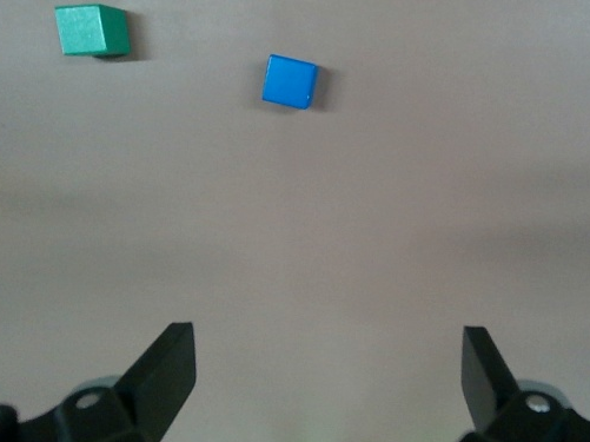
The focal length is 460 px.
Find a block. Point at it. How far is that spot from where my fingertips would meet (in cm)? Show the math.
Where the fingertips would meet: at (333, 337), depth ≈ 16.4 cm
Block: at (92, 28), depth ≈ 47.9 cm
Forward = object depth - fingertip depth = 47.9 - 16.4 = 31.5 cm
Right of the fingertips ≈ -27.6 cm
Down from the fingertips ≈ -21.1 cm
Straight-line distance = √(forward² + right² + down²) = √(31.5² + (-27.6)² + (-21.1)²) = 46.9 cm
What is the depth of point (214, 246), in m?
0.58
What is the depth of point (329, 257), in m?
0.58
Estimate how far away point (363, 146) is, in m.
0.55
